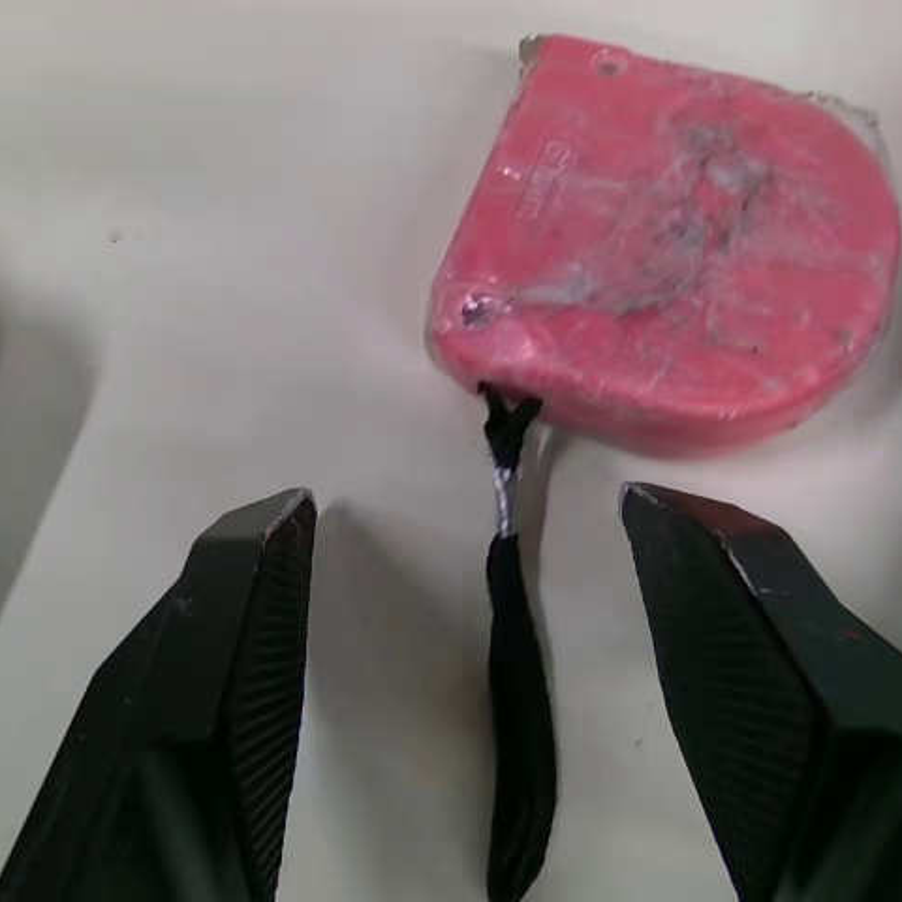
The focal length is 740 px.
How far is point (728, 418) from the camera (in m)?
0.09
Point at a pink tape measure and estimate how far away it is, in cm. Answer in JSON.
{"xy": [677, 235], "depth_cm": 10.1}
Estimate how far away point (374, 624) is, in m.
0.10
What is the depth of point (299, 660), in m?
0.10
